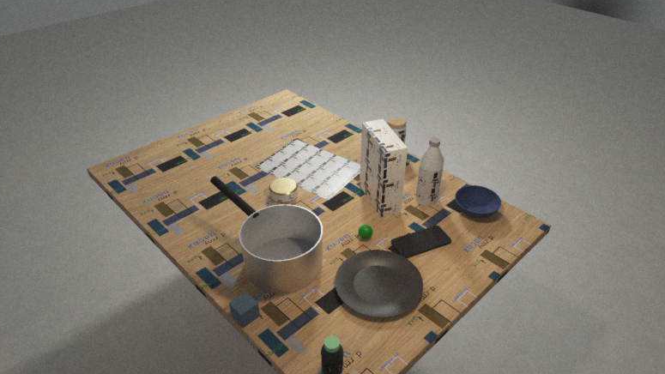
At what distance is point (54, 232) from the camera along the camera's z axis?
229.2 centimetres

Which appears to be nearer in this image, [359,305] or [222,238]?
[359,305]

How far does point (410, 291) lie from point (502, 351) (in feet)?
2.738

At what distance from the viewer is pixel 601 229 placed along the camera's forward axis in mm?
2278

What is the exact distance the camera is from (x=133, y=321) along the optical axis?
6.181 feet

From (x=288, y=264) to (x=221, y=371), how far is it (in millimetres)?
828

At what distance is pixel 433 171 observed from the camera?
1.340m

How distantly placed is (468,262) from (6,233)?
2.142m

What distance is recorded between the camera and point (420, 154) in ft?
9.164

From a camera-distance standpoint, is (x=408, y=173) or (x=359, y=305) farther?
(x=408, y=173)

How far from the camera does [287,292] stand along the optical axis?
3.790ft

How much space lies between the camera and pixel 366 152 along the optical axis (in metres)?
1.371

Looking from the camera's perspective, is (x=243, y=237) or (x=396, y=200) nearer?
(x=243, y=237)

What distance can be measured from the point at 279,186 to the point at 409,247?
1.407ft

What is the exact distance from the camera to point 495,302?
1939mm

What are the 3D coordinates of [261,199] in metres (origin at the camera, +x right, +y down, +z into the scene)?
(-0.211, 0.037, 1.443)

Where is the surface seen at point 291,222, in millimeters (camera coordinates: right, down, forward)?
(-108, 94, 1273)

